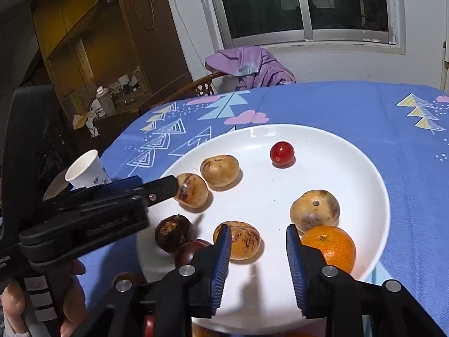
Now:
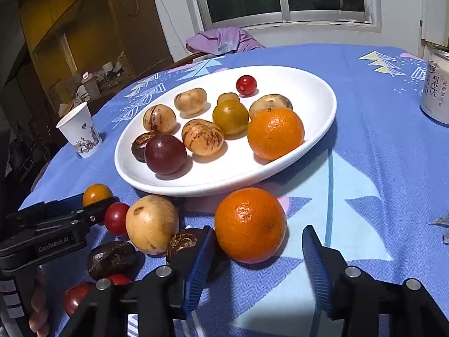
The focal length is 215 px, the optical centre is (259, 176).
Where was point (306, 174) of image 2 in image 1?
hidden
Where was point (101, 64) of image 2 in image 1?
[116, 77]
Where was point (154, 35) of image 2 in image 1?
[171, 50]
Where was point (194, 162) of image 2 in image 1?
[231, 265]
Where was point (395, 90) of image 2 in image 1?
[437, 157]
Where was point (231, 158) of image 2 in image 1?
[271, 267]
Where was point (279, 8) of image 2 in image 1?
[301, 27]
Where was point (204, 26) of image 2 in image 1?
[223, 41]
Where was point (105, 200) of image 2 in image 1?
hidden
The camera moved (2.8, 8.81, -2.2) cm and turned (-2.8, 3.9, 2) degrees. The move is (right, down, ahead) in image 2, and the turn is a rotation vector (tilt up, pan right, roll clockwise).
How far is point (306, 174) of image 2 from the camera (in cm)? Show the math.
In image 1: hidden, so can't triangulate
Depth ≈ 18.2 cm
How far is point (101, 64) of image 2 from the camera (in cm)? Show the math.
In image 1: (116, 77)
Lens distortion: too large to triangulate
Depth ≈ 120.9 cm
